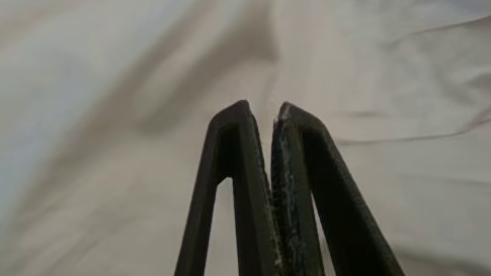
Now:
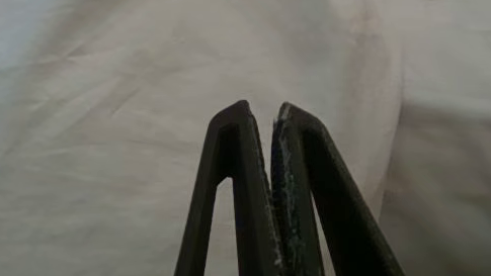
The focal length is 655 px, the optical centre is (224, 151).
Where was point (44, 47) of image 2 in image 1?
[23, 205]
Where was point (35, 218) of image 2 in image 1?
out of view
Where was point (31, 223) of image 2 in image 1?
out of view
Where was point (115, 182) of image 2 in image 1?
out of view
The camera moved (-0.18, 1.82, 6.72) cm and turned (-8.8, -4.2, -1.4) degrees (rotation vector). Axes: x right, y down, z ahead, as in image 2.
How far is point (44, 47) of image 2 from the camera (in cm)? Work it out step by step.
Match in image 1: (23, 205)
Lens distortion: small
With the camera's turn undone = (23, 205) rotated by (8.8, 4.2, 1.4) degrees = (75, 100)
Parallax in y = 100 - 47 = 53 px
Pixels from centre = 100 - 151 = -51 px
Depth = (focal length * move down - pixels from centre * move ahead) / parallax = (655 * 1.82 - (-51) * 6.72) / 53 = (1192.1 - (-342.72)) / 53 = 1534.82 / 53 = 29.0 cm
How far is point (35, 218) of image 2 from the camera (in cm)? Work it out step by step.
Match in image 1: out of view, so can't triangulate
Estimated depth ~ 28.4 cm
